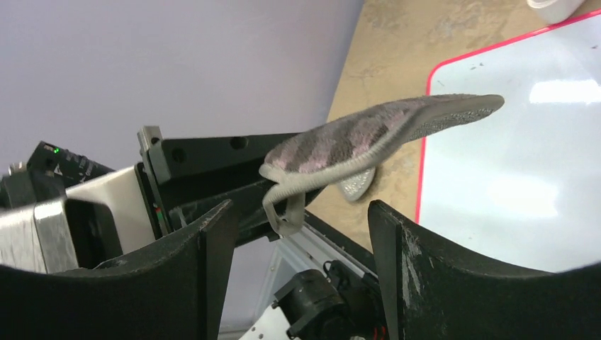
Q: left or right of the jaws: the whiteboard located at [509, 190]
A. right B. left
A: A
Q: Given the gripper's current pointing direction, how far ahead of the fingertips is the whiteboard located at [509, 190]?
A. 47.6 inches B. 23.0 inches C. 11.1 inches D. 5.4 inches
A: D
